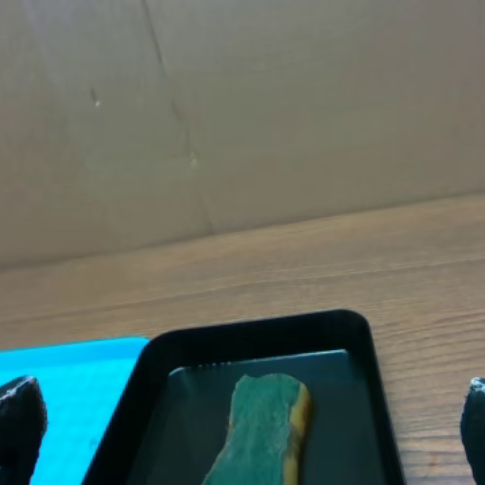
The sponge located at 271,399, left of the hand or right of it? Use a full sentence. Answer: To bring the tool in line with the sponge located at 271,399, nudge it right.
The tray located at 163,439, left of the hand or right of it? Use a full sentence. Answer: To bring the tool in line with the tray located at 163,439, nudge it left.
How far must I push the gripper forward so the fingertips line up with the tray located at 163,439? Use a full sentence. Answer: Moving straight along its axis, the tool tip reaches the level of the tray located at 163,439 after 16.0 centimetres.
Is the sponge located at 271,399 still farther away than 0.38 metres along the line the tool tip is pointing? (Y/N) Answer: N
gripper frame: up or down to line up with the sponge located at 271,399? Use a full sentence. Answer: To aim directly at the sponge located at 271,399, the end effector must shift, in its own frame, down.
